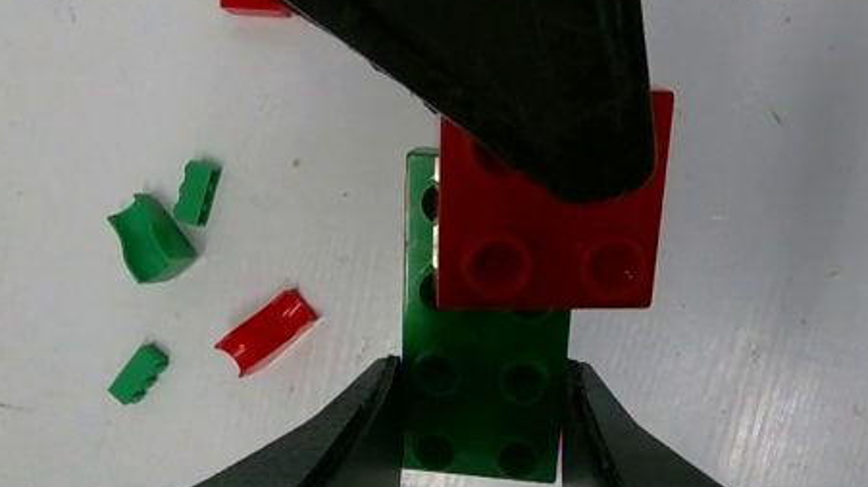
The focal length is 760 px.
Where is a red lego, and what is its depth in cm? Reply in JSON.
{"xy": [287, 318], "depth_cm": 28.7}
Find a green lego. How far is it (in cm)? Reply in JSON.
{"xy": [484, 372], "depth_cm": 13.9}
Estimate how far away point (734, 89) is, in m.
0.27
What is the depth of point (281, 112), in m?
0.29
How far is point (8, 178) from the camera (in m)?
0.30
